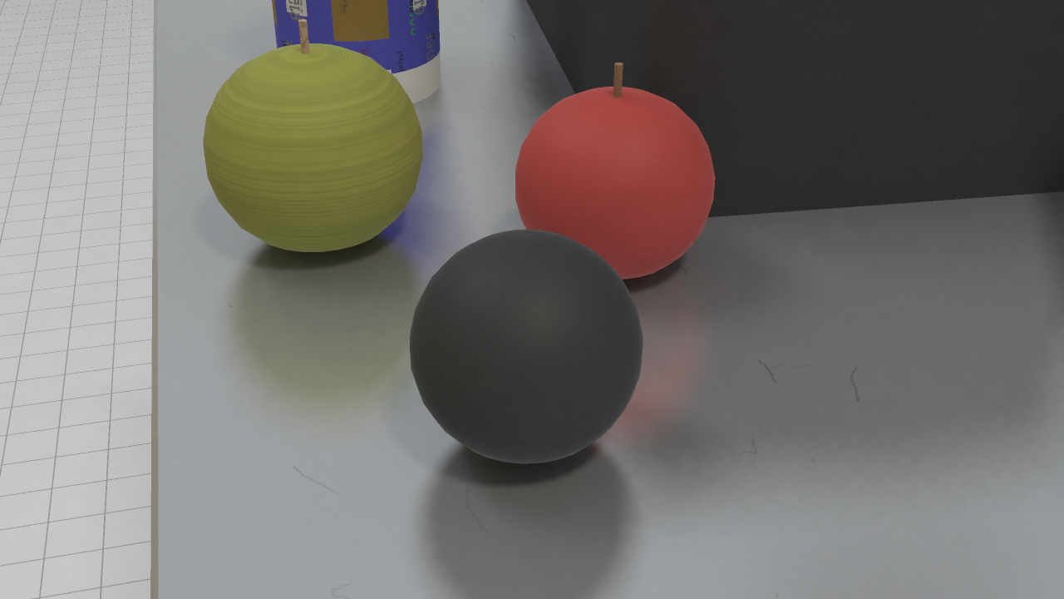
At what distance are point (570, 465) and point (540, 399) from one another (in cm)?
3.8

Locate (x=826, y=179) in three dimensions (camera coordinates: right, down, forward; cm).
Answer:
(10.1, -4.1, 42.5)

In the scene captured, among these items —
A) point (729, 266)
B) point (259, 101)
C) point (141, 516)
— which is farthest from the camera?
point (141, 516)

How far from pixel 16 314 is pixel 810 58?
1.485 meters

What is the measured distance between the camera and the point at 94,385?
1.515m

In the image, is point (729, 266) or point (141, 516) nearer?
point (729, 266)

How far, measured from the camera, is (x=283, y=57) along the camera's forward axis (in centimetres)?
37.7

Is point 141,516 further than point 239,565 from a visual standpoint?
Yes

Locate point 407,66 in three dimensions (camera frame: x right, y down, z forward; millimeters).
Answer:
(-51, -95, 506)

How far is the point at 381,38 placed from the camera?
494mm

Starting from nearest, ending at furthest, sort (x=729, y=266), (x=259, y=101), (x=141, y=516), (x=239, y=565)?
(x=239, y=565) → (x=259, y=101) → (x=729, y=266) → (x=141, y=516)

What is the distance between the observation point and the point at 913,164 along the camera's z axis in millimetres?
428

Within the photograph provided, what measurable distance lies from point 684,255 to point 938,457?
11.8cm

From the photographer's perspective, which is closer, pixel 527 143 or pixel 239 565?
pixel 239 565

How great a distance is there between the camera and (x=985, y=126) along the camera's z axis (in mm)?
425

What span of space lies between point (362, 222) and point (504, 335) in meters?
0.120

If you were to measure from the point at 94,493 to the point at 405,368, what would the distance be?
3.616 ft

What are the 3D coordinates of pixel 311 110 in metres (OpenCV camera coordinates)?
(-0.065, -0.056, 0.364)

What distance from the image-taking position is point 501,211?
16.88 inches

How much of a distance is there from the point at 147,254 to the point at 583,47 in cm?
142.7

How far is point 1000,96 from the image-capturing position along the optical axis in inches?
16.53

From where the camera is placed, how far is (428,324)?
0.937 feet

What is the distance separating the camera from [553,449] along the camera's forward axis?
28.7 cm
